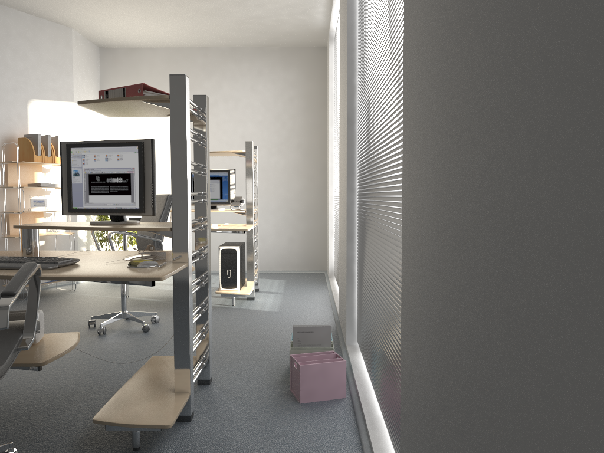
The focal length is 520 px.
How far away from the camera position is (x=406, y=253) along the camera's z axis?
1.33 meters

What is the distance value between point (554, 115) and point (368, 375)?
2.50 meters

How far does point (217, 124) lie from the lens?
273 inches

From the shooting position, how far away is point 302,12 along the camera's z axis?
5601 mm

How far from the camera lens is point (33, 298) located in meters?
1.93

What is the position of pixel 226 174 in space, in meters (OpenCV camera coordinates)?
(-0.77, -0.53, 5.34)

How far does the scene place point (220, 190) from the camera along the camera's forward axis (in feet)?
17.6

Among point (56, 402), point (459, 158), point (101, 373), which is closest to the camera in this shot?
point (459, 158)

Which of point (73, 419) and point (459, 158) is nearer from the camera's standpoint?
point (459, 158)

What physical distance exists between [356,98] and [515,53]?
279 centimetres

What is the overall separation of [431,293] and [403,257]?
1.05ft

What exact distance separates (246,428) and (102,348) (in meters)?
1.66

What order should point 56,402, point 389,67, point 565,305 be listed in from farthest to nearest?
1. point 56,402
2. point 389,67
3. point 565,305

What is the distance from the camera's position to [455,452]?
0.89m

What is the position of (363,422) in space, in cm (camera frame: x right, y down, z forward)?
(27, 87, 231)

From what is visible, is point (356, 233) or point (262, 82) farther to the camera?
point (262, 82)

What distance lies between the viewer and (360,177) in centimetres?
316

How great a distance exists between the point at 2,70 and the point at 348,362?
470 centimetres

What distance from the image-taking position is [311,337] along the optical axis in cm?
289

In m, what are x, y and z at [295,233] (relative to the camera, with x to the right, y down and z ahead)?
(-0.08, 0.10, 7.01)

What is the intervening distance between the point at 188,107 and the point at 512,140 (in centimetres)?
192

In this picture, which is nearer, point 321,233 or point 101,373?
point 101,373

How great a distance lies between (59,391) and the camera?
276 cm
